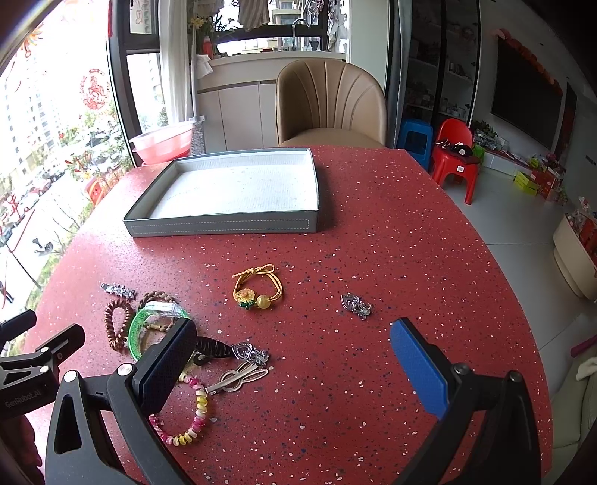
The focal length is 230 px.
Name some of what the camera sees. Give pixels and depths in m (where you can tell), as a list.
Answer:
- yellow cord bracelet [258,287]
- looped pin [237,379]: 0.170 m
- silver charm [356,307]: 0.214 m
- red speckled worktop [410,243]: 0.281 m
- heart charm [245,352]: 0.185 m
- grey tray [224,226]: 0.284 m

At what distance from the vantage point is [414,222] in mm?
312

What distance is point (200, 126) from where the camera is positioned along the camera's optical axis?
1.291 metres

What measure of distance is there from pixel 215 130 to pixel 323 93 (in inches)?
36.47

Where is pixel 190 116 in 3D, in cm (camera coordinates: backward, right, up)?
(-130.0, -72.7, 98.3)

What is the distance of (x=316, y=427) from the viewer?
14.3cm

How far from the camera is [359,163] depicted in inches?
17.64

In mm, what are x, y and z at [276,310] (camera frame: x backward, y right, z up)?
(-220, -15, -54)

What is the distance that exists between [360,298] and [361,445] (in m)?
0.145

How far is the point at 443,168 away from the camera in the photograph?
49.72 inches

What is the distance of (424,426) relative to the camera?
0.429ft

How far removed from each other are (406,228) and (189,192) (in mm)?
362

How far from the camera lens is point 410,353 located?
8.2 centimetres

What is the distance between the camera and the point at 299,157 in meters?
0.420

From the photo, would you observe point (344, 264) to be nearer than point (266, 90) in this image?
Yes

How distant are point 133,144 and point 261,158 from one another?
1.168m

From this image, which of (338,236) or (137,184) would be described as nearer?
(338,236)

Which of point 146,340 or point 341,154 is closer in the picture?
point 146,340
